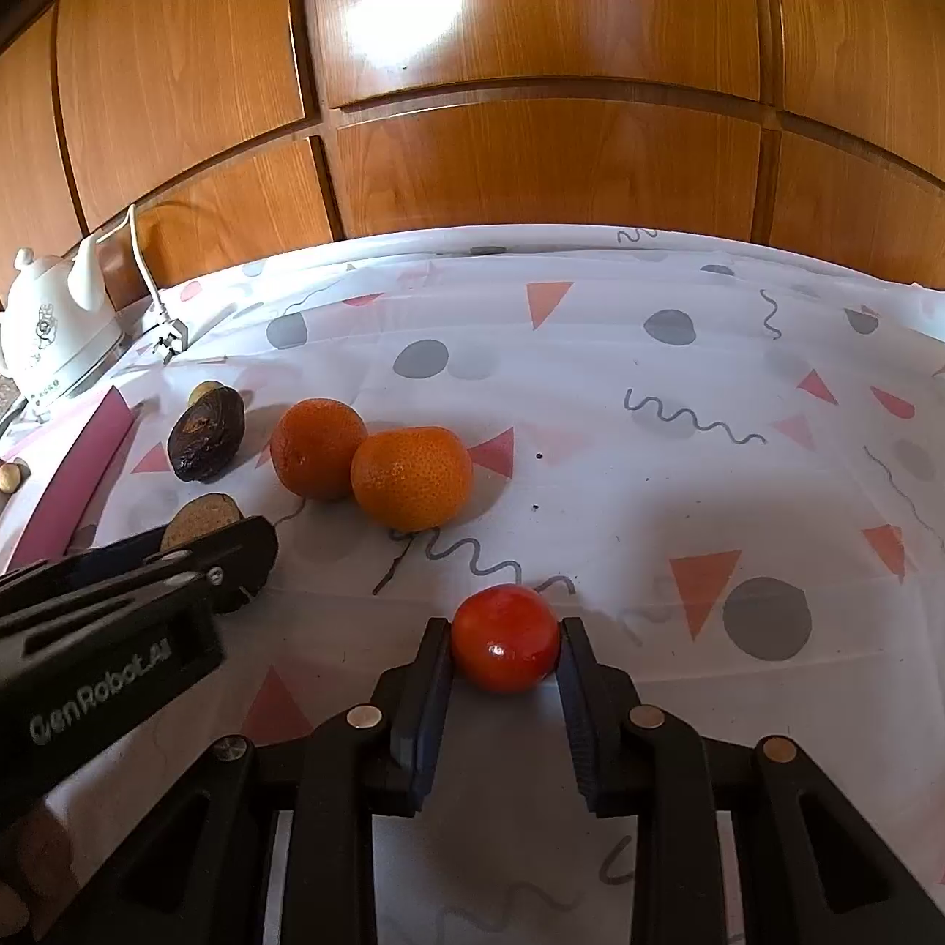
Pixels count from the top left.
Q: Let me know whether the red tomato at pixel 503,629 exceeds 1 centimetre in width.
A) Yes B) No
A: A)
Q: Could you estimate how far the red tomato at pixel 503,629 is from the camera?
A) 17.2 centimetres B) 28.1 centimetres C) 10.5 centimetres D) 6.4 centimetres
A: C)
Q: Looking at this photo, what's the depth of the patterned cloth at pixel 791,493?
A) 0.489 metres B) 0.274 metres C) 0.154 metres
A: C)
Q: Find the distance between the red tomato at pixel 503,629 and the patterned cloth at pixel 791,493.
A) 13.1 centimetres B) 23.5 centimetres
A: A)
